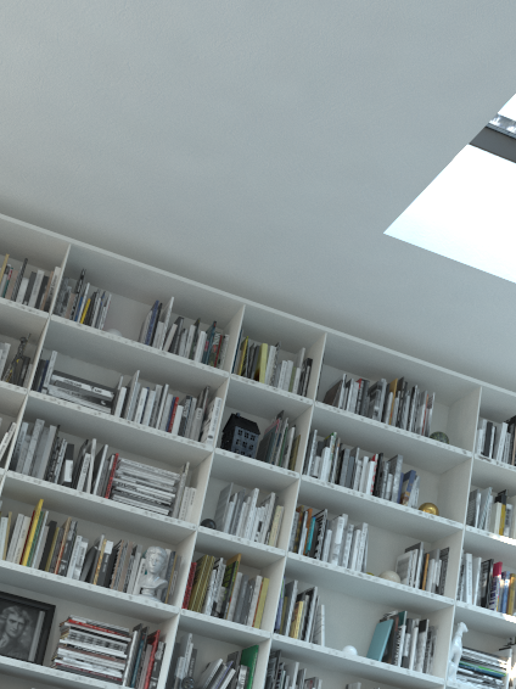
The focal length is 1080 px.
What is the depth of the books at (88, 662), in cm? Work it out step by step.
Endpoints: (53, 656), (123, 671)
Real size ≈ 29.9 cm
Apparent size = √((123 − 53)² + (671 − 656)²) = 72 px
Distance = focal length × real size / apparent size = 1080 × 29.9 / 72 = 448.5 cm
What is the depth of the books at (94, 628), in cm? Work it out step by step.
Endpoints: (62, 623), (130, 635)
Real size ≈ 29.4 cm
Apparent size = √((130 − 62)² + (635 − 623)²) = 69 px
Distance = focal length × real size / apparent size = 1080 × 29.4 / 69 = 460.2 cm
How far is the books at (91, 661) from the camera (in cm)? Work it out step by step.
Endpoints: (55, 655), (124, 670)
Real size ≈ 29.2 cm
Apparent size = √((124 − 55)² + (670 − 655)²) = 71 px
Distance = focal length × real size / apparent size = 1080 × 29.2 / 71 = 444.2 cm
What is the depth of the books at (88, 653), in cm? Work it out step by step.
Endpoints: (56, 648), (124, 662)
Real size ≈ 29.1 cm
Apparent size = √((124 − 56)² + (662 − 648)²) = 69 px
Distance = focal length × real size / apparent size = 1080 × 29.1 / 69 = 455.5 cm
